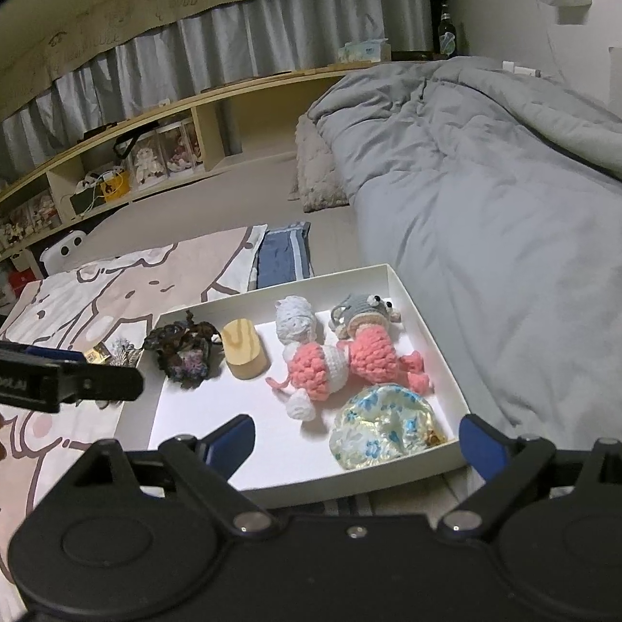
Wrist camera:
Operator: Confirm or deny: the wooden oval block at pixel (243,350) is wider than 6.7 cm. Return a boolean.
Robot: false
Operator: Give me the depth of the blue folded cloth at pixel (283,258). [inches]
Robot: Approximately 22.9 in.
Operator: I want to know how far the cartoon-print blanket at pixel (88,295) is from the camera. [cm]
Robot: The camera is 59.6 cm from the cartoon-print blanket at pixel (88,295).
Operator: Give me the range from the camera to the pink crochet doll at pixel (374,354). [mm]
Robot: It's about 334 mm away.
